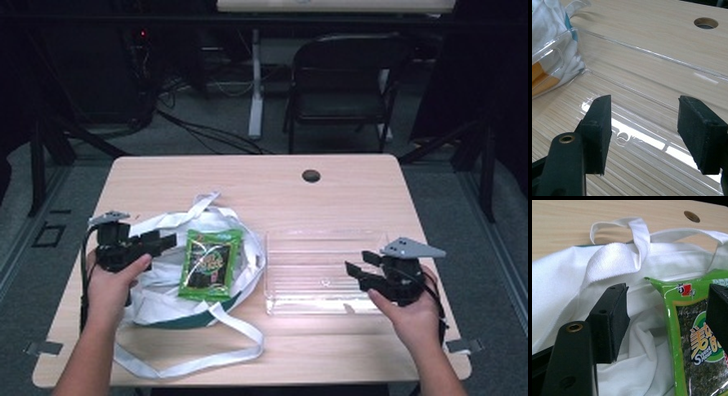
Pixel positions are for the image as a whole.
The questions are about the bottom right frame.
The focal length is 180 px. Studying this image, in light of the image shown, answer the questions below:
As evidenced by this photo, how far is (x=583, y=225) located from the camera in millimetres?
306

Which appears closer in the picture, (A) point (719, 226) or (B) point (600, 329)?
(B) point (600, 329)

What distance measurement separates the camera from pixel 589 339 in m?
0.069

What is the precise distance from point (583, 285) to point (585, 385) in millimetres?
76

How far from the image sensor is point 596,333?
0.081 metres

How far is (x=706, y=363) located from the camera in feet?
0.526

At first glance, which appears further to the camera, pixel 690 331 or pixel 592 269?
pixel 690 331

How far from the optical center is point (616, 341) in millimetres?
86

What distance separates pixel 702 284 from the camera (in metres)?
0.168

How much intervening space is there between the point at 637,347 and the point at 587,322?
0.120 m

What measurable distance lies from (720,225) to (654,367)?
0.476 m

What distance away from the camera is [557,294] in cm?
14.2

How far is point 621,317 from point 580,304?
46 millimetres

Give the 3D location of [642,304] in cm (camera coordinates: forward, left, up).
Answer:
(19.1, -1.4, -0.7)

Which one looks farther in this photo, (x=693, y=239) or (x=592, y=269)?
(x=693, y=239)

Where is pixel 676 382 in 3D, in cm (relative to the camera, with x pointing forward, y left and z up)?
(14.8, -4.0, -7.3)

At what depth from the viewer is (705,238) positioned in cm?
40.6
